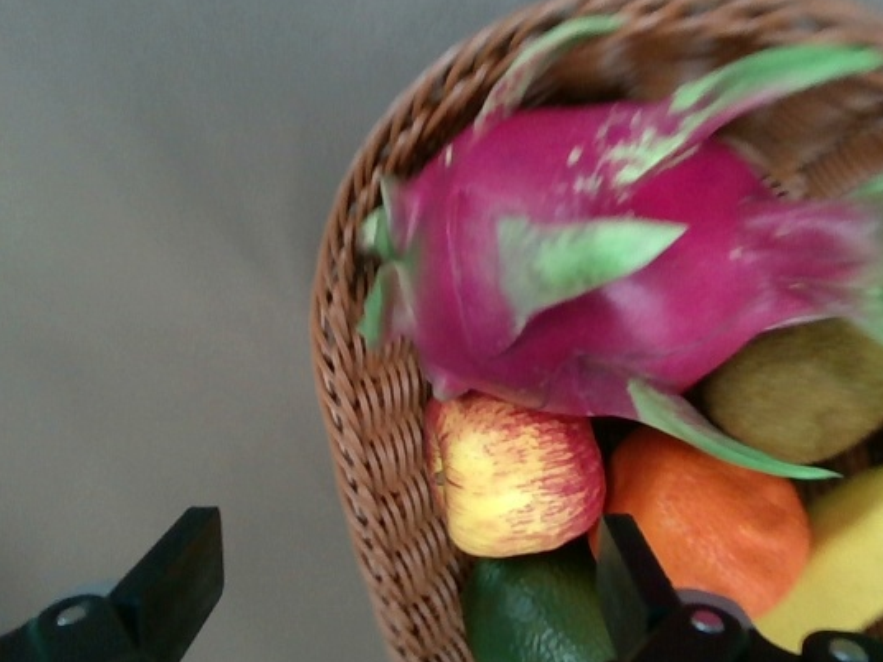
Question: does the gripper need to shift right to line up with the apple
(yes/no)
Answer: Yes.

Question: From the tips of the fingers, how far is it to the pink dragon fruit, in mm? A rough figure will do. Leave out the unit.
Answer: 86

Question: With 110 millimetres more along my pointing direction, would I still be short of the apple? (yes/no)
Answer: No.

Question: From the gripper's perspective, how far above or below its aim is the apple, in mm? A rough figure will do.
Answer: 3 up

